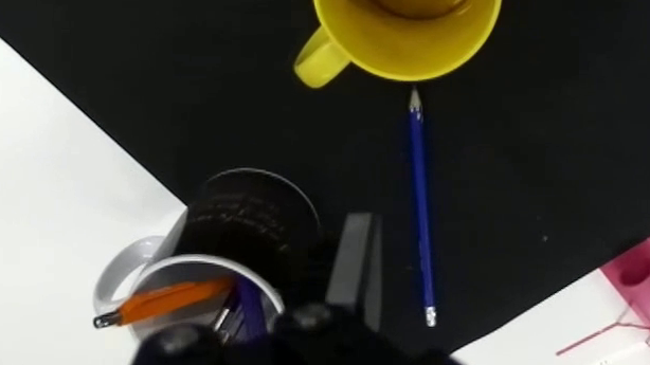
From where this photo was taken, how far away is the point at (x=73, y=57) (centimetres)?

45.7 centimetres

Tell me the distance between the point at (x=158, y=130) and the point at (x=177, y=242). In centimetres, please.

9.2 centimetres

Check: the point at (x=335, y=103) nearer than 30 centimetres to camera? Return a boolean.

false

